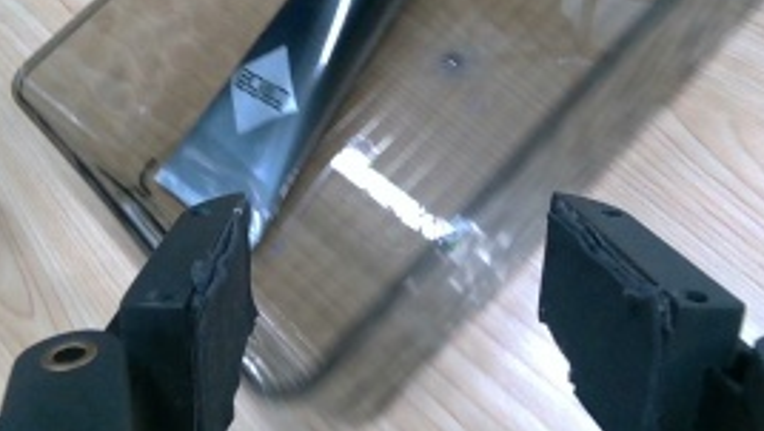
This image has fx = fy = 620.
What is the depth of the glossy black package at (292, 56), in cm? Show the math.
True size ≈ 4.3 cm
Edges: (260, 35), (345, 92)
Size in pixels = √((345 − 260)² + (92 − 35)²) = 102 px
Depth = focal length × true size ÷ size in pixels = 620 × 4.3 ÷ 102 = 26.1 cm
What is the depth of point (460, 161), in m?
0.24
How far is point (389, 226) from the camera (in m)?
0.23
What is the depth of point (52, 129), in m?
0.22
